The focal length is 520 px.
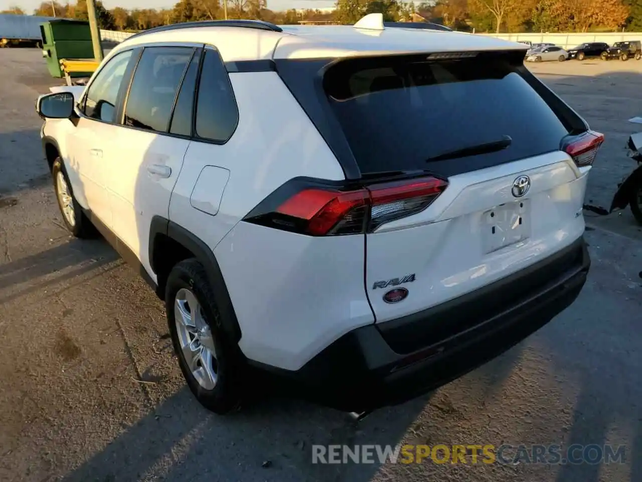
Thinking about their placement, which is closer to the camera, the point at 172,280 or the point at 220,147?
the point at 220,147

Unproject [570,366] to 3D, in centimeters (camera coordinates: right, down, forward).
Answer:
(152, 76, 320)

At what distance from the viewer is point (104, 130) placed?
3.64 metres

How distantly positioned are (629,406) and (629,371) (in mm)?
360

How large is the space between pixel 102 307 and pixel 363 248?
2.74 m

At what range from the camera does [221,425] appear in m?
2.73

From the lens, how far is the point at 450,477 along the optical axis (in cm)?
242

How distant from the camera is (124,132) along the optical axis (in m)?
3.34

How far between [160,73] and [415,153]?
5.86ft

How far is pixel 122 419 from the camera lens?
2.79 m

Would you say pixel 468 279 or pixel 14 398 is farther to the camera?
pixel 14 398

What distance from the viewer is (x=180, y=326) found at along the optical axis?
2.95 meters

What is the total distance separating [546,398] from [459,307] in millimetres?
1195

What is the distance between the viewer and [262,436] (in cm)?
267

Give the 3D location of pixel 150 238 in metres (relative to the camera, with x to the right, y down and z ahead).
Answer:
(-0.98, -0.01, 3.00)

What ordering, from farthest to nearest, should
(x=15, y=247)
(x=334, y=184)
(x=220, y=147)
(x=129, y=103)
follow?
(x=15, y=247) → (x=129, y=103) → (x=220, y=147) → (x=334, y=184)

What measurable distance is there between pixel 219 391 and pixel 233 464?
346 millimetres

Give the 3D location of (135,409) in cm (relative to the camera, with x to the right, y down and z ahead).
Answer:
(-101, 92, 286)

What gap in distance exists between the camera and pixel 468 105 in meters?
2.36

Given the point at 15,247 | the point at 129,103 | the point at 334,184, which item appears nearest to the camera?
the point at 334,184

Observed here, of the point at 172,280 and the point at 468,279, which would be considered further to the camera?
the point at 172,280

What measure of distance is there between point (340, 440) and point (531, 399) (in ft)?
3.66

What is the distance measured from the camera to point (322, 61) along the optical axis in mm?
2059
